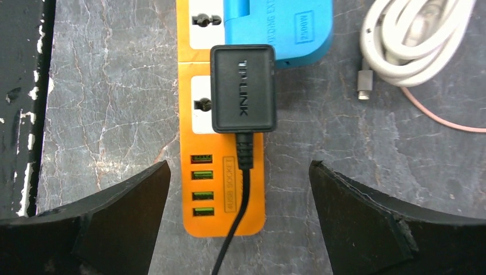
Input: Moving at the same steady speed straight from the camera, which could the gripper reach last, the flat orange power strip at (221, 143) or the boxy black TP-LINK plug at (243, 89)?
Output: the flat orange power strip
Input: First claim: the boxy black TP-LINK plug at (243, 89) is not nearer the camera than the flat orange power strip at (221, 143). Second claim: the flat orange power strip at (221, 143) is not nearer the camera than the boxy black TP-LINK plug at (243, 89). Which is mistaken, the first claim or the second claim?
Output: the first claim
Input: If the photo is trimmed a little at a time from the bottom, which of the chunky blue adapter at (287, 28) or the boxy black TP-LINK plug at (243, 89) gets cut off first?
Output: the boxy black TP-LINK plug
